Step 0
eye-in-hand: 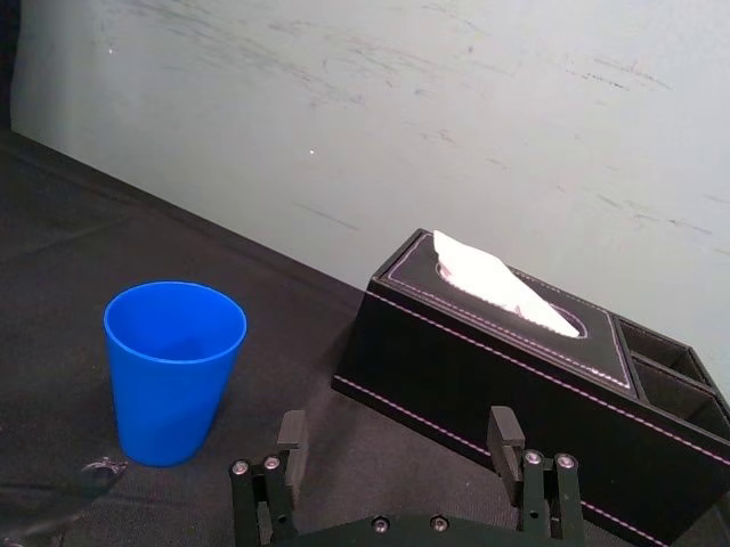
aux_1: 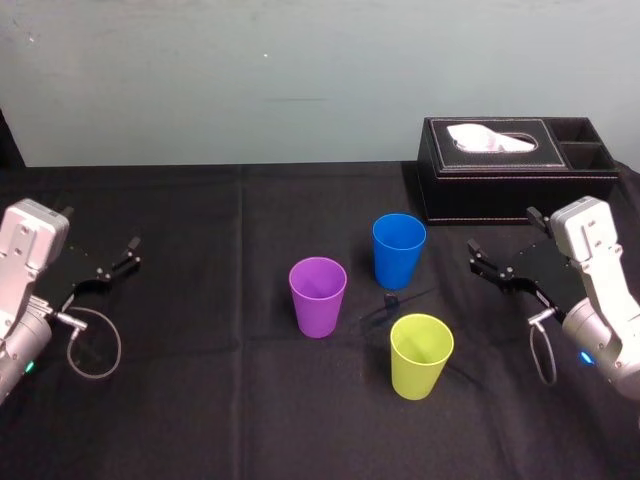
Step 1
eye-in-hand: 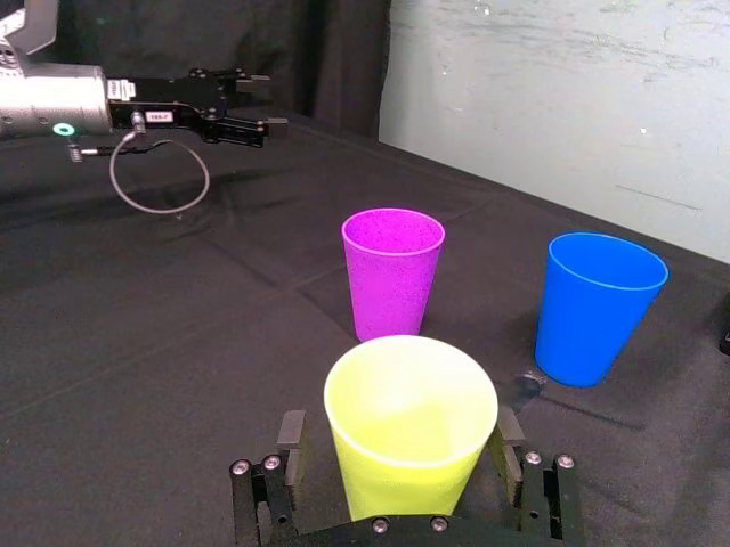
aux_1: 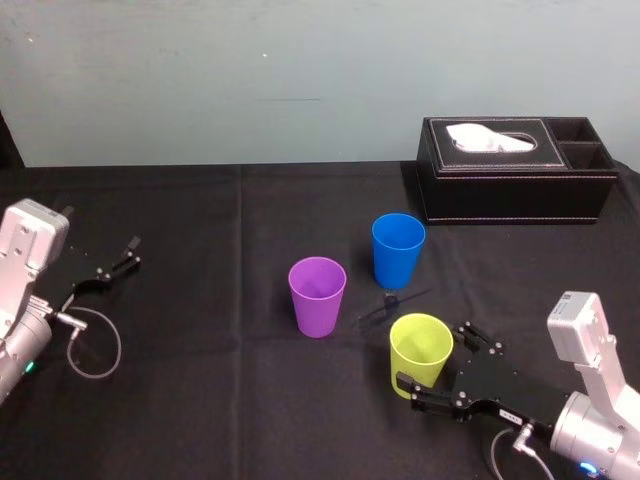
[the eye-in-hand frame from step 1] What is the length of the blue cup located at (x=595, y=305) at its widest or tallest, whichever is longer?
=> 9.5 cm.
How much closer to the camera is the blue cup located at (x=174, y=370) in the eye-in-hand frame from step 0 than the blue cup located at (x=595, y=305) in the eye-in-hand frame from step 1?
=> 5.0 cm.
